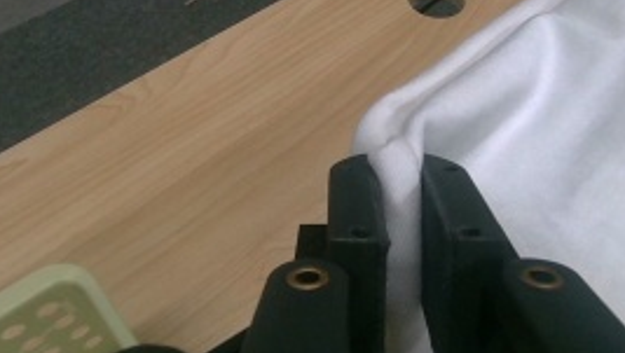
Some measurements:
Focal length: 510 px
- Checking: how far is the spot at pixel [396, 36] from my camera right now?
- 0.41 m or so.
- How far is the spot at pixel [270, 17] from me, looking through this camera?
- About 0.42 m from the camera.
- How far does the spot at pixel [270, 17] sit from the spot at pixel [333, 90]?
- Straight line: 0.09 m.
- Quick one: the spot at pixel [317, 97] or the spot at pixel [12, 326], which is farther out from the camera?
- It would be the spot at pixel [317, 97].
- From the camera's point of view, is the spot at pixel [333, 90] more than 0.47 m away? True or false?
- False
